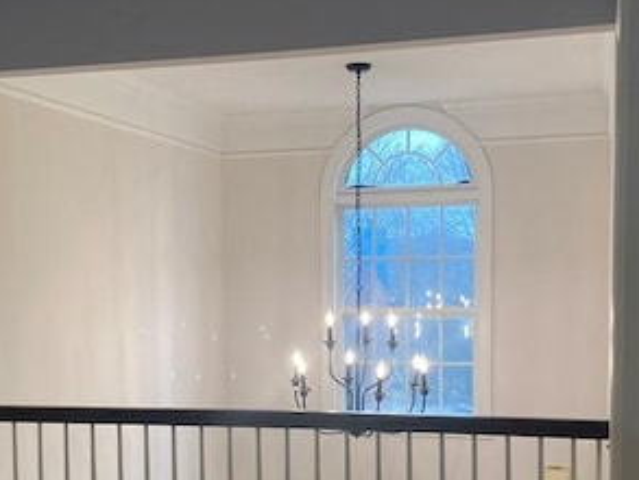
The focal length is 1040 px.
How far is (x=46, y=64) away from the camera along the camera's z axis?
12.2 feet

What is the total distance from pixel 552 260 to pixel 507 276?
0.31 m

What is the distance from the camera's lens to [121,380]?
584 cm

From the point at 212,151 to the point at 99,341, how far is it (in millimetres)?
2210

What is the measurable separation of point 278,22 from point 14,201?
1826 mm

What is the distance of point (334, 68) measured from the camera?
6084 mm

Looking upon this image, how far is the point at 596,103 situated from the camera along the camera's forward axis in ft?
22.5

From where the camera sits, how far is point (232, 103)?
710 cm

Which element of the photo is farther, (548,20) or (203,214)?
(203,214)

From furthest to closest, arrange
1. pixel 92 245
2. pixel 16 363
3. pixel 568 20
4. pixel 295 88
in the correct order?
pixel 295 88, pixel 92 245, pixel 16 363, pixel 568 20

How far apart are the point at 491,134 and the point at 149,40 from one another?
3.83 meters

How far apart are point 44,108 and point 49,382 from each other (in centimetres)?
134

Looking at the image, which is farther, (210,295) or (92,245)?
(210,295)

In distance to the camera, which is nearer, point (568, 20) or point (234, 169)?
point (568, 20)

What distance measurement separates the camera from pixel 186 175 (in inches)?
273

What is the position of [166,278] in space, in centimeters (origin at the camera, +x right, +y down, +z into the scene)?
(-96, 24, 656)

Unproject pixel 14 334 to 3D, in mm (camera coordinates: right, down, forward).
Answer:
(-1395, 432, 4696)

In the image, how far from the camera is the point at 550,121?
272 inches

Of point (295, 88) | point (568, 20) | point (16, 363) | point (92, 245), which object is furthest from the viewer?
point (295, 88)

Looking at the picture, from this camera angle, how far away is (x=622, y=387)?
2073mm

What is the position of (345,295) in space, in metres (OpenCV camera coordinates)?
(0.18, 0.40, 7.45)

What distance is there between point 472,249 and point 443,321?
53 cm

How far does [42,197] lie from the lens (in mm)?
5035
